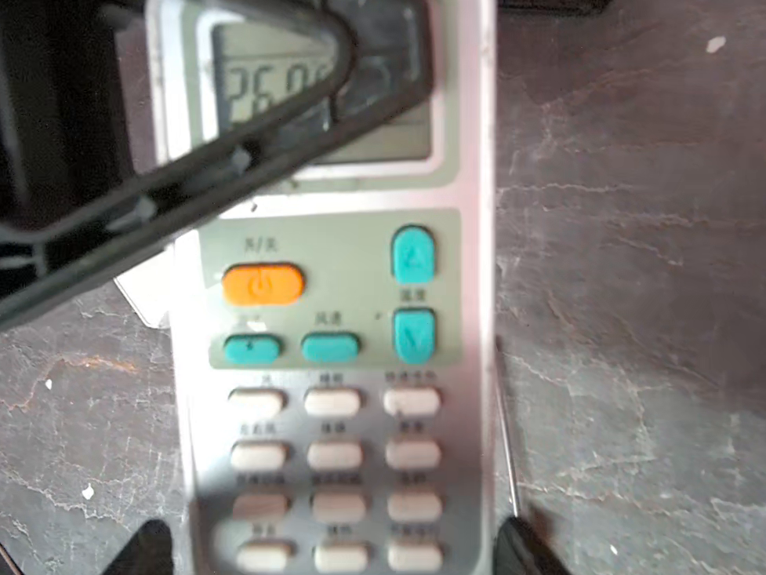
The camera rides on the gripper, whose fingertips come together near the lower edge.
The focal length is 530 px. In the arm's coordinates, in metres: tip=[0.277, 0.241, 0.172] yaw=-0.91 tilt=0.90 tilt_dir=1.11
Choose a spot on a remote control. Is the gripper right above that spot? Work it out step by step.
Remote control: pixel (338, 364)
Where the gripper would land: (318, 552)
Error right in the image ≈ 0.010 m
Error up in the image ≈ 0.029 m
Image right, in the arm's axes = (cos(yaw), sin(yaw)) = (cos(-0.91), sin(-0.91)) = (0.614, -0.790)
Image up, in the arm's axes = (-sin(yaw), cos(yaw)) = (0.790, 0.614)
Move = error right × image right + error up × image up = 0.010 × (0.614, -0.790) + 0.029 × (0.790, 0.614) = (0.029, 0.010) m
Goal = tip + move = (0.277, 0.241) + (0.029, 0.010) = (0.306, 0.251) m
Distance to move = √(0.029² + 0.010²) = 0.031 m
Lined up (within 0.02 m)? 0.031 ≥ 0.02, so no
